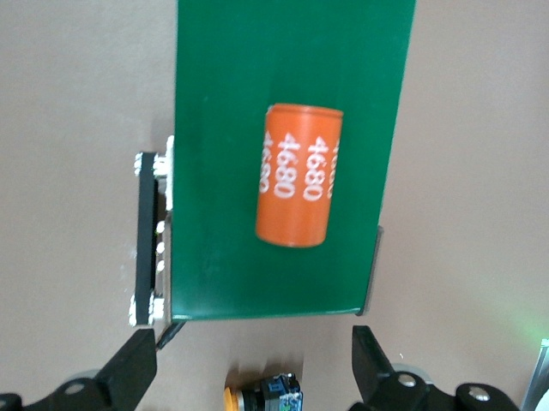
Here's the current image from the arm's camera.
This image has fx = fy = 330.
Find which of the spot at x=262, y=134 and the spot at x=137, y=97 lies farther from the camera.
The spot at x=137, y=97.

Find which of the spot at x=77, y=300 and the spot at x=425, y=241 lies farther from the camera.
The spot at x=425, y=241.

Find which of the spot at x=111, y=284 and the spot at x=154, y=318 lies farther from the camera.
The spot at x=111, y=284.

